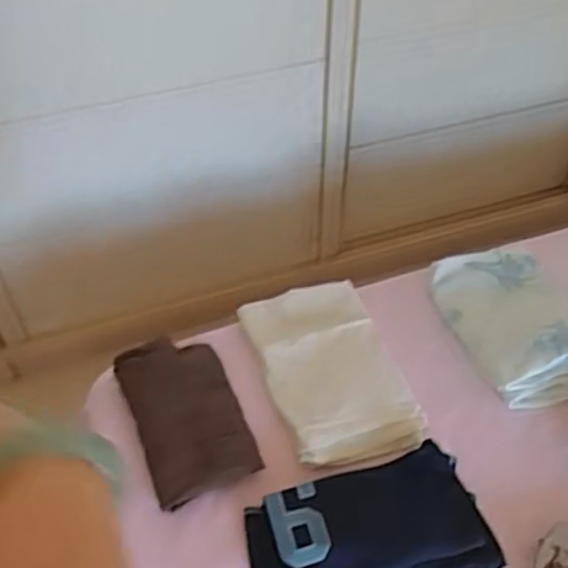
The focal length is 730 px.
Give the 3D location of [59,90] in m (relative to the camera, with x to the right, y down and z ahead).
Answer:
(-0.375, -0.323, 1.237)

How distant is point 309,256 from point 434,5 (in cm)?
61.2

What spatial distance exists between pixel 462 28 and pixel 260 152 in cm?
47.6

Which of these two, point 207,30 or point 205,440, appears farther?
point 207,30

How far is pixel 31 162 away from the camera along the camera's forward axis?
1.274 metres

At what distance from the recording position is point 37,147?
1.269 meters

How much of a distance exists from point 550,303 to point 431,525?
1.385 ft

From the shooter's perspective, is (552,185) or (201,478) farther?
(552,185)

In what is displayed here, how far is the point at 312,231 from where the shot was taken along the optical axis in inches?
66.81

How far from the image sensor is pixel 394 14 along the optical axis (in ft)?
4.631

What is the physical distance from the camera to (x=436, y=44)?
1.484m

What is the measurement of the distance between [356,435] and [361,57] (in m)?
0.809

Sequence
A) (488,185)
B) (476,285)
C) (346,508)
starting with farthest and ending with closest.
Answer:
(488,185) → (476,285) → (346,508)

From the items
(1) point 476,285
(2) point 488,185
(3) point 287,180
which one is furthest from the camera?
(2) point 488,185

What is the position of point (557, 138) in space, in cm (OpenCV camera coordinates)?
(66.5, -35.3, 176.8)

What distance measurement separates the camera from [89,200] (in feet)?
4.406

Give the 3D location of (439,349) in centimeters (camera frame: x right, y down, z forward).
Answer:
(23.9, 10.1, 111.2)

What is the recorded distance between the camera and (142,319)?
156.9 cm

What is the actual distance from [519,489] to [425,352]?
0.251 metres

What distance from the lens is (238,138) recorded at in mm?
1429

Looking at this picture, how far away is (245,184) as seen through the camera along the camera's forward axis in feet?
5.007

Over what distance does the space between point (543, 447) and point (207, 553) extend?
1.564ft

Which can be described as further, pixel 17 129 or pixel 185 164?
pixel 185 164
